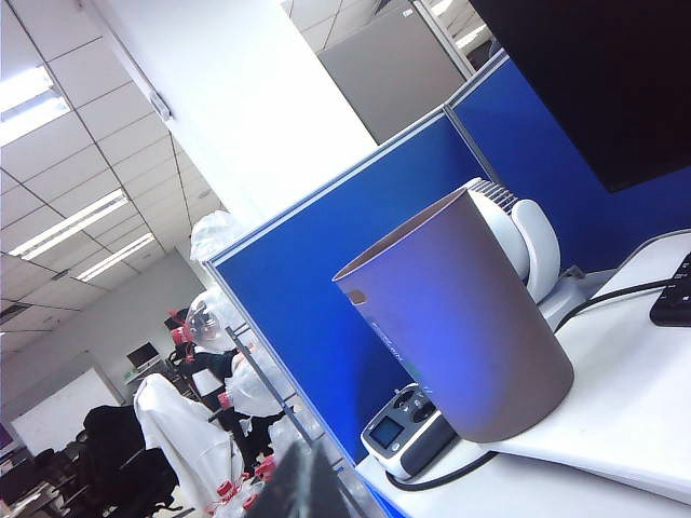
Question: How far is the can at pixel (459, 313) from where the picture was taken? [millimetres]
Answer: 522 mm

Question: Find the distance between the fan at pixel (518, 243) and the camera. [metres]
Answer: 0.79 m

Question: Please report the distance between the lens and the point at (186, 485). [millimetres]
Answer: 2538 mm

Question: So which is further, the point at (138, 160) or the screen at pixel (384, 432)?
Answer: the point at (138, 160)

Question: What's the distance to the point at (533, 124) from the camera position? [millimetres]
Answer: 888 mm

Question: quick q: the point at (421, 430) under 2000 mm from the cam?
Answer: yes

